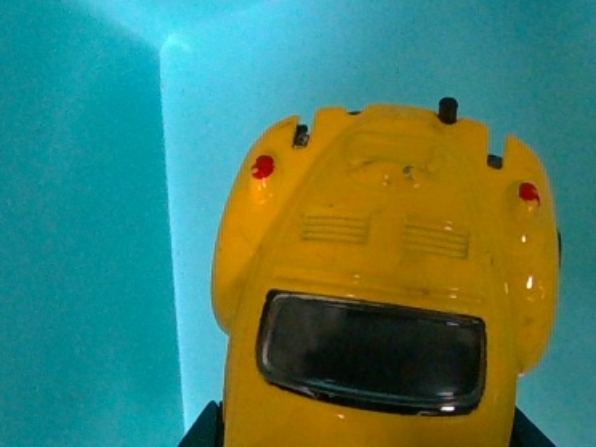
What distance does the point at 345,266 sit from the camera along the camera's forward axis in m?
0.07

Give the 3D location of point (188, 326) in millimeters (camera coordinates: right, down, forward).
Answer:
(-39, 37, 225)

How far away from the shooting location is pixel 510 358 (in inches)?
2.98

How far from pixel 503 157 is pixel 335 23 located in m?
0.14

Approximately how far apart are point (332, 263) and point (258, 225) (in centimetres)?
1.2

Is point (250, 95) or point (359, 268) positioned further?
point (250, 95)

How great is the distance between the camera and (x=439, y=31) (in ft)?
0.67

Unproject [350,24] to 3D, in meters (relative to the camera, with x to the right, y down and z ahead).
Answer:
(0.017, -0.065, 0.214)

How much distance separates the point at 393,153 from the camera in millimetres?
81

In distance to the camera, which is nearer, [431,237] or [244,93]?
[431,237]

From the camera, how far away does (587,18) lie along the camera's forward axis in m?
0.19

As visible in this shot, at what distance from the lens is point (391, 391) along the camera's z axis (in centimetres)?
7.3

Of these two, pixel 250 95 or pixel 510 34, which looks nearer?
pixel 510 34

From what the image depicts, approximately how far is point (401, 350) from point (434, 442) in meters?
0.01

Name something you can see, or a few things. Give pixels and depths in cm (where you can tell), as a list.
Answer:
- turquoise bin [16, 277]
- yellow beetle toy [377, 374]: 7.3 cm

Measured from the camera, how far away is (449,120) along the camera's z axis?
0.09 m

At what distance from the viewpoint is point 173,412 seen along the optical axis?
214mm

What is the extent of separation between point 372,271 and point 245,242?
18mm
